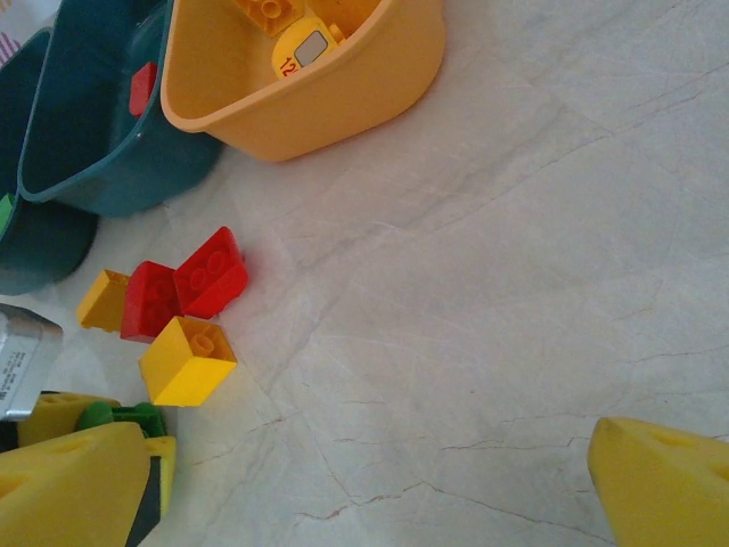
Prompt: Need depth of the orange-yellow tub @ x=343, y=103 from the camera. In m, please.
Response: 0.218 m

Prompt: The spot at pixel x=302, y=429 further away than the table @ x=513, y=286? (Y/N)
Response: Y

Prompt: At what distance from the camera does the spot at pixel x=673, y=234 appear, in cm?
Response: 16.1 cm

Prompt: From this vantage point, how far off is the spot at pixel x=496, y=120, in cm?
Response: 21.2 cm

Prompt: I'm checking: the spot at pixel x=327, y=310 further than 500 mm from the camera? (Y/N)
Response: N

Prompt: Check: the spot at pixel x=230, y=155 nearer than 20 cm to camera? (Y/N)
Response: N

